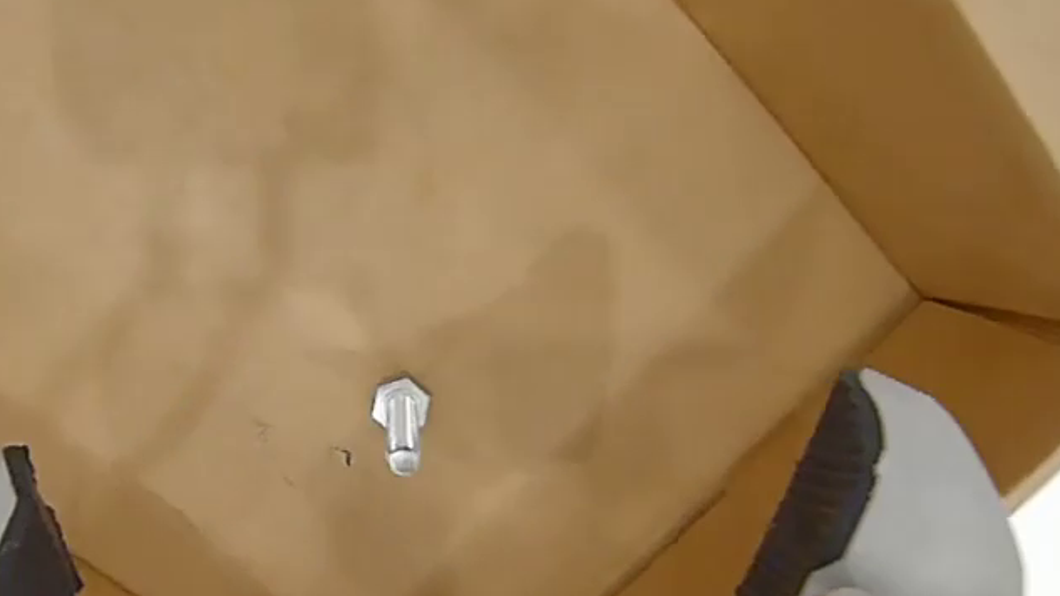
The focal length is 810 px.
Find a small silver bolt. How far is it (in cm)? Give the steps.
Pixel: (394, 422)
Opposite edges: (389, 469), (405, 377)
Apparent size = sqrt((405 - 389)^2 + (469 - 377)^2) = 93 px
Real size: about 2.4 cm
Depth = focal length * real size / apparent size = 810 * 2.4 / 93 = 20.9 cm
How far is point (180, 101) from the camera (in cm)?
17.8
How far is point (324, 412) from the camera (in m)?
0.206
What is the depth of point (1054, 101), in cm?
13.6
